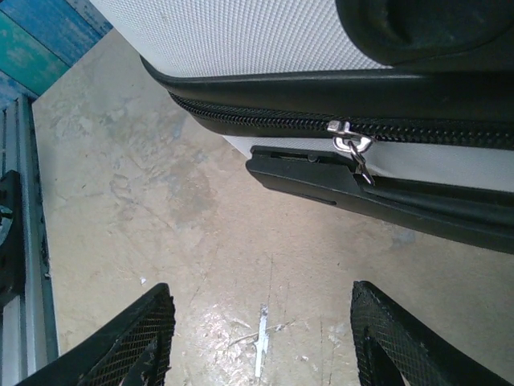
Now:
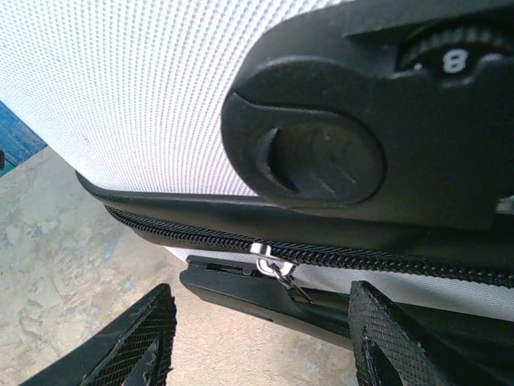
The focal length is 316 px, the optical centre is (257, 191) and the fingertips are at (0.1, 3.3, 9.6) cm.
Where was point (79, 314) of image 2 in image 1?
[161, 181]
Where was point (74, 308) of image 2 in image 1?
[155, 177]
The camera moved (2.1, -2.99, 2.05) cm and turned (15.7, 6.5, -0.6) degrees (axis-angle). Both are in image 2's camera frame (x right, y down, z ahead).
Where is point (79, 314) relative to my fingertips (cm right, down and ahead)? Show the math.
Same point in image 1: (161, 181)
Lens distortion: small
Corrected for the turn = (161, 181) rotated by (-15.7, -6.5, 0.6) degrees = (116, 269)
Shift in y = 269 - 314 = -45 px
Pixels from centre = 269 - 191 = 78 px
Depth = (focal length × move down - pixels from centre × move ahead) / shift = (316 × (-2.99) - 78 × 2.05) / (-45) = (-944.84 - 159.9) / (-45) = -1104.74 / (-45) = 24.5 cm
Right of the camera ≈ -14.0 cm
Down from the camera ≈ 9.6 cm
From the fingertips = (right, down, depth) - fingertips = (-14.0, 9.6, 24.5) - (0.1, 3.3, 9.6) = (-14.1, 6.3, 14.9) cm
Between the fingers? no
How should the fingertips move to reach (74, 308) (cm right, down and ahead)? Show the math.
Same point in image 1: (155, 177)
Lens distortion: small
Corrected for the turn = (155, 177) rotated by (-15.7, -6.5, 0.6) degrees = (110, 265)
Shift in y = 265 - 308 = -43 px
Pixels from centre = 265 - 191 = 74 px
Depth = (focal length × move down - pixels from centre × move ahead) / shift = (316 × (-2.99) - 74 × 2.05) / (-43) = (-944.84 - 151.7) / (-43) = -1096.54 / (-43) = 25.5 cm
Right of the camera ≈ -14.9 cm
Down from the camera ≈ 9.6 cm
From the fingertips = (right, down, depth) - fingertips = (-14.9, 9.6, 25.5) - (0.1, 3.3, 9.6) = (-15.0, 6.3, 15.9) cm
Between the fingers? no
